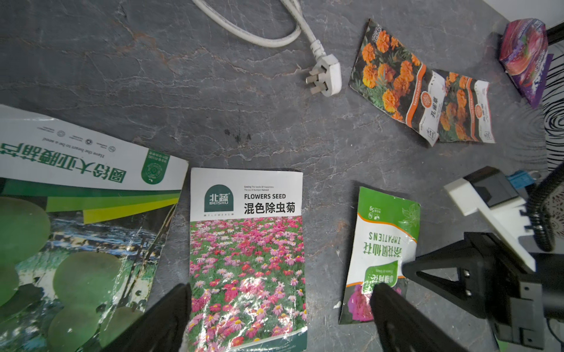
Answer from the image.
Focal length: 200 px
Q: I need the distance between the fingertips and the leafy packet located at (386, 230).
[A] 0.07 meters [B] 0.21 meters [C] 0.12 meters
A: [B]
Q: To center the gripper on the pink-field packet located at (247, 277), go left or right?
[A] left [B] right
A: [A]
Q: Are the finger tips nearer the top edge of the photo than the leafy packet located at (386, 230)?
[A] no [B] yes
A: [A]
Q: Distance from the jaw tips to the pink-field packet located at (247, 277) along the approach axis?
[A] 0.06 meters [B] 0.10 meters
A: [A]
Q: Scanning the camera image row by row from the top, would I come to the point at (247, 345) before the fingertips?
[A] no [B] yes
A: [A]
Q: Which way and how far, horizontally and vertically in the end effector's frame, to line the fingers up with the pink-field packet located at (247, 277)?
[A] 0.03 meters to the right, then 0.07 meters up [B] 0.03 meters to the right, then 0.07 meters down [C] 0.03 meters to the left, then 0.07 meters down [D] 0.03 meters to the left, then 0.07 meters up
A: [C]
